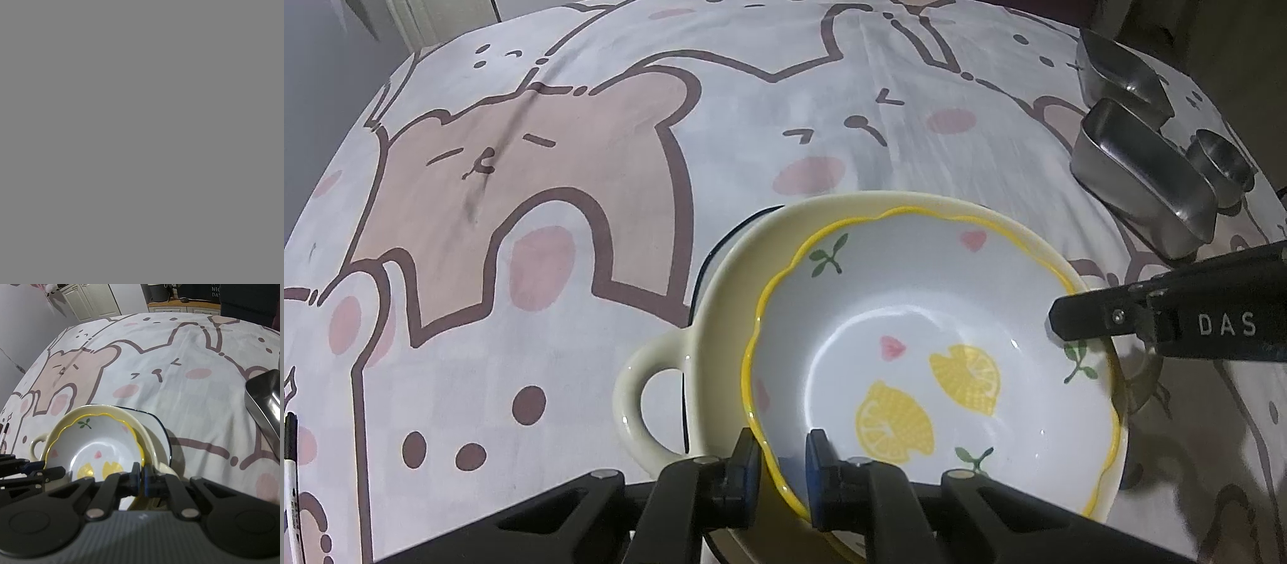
estimated 3D distance, the plate @ (161, 430) to the cream bowl @ (143, 432) - 2.5 cm.
the white lemon-print bowl @ (95, 441) vs the plate @ (161, 430) nearer - The plate.
depth reading for the cream bowl @ (143, 432) - 16.3 cm.
